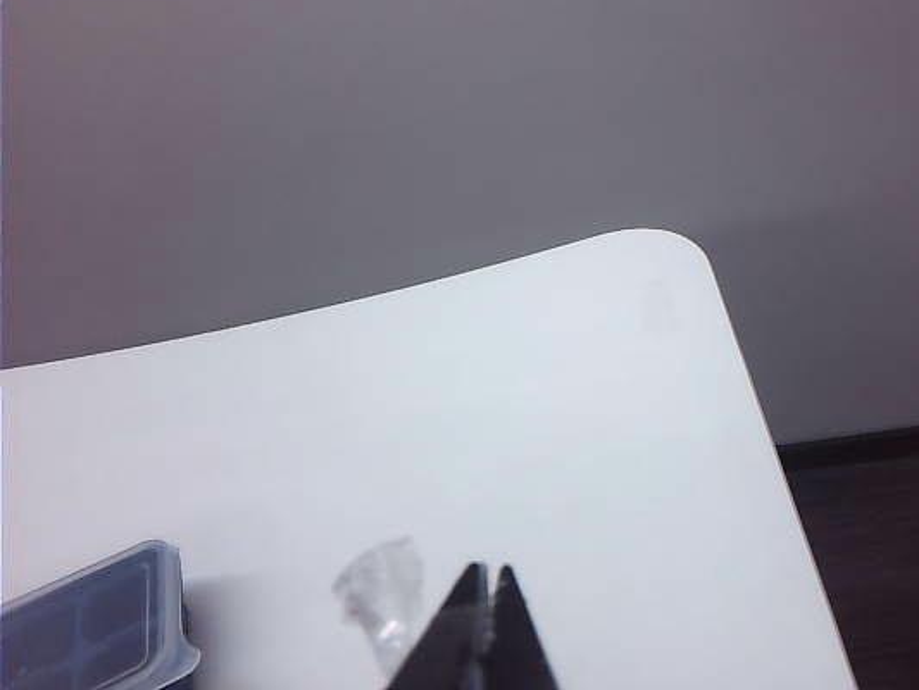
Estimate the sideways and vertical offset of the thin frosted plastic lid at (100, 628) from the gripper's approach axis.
0.167 m left; 0.187 m down
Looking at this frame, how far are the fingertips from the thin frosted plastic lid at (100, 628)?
0.277 m
